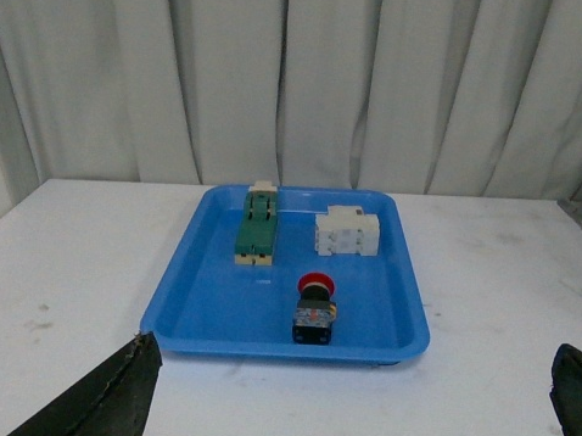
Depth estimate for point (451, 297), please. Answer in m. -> 0.53
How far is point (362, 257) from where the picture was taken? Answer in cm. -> 60
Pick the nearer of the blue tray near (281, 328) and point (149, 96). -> blue tray near (281, 328)
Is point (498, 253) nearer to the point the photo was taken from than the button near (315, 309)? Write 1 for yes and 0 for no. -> 0
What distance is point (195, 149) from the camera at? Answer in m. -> 0.73
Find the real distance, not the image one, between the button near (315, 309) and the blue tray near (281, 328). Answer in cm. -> 5
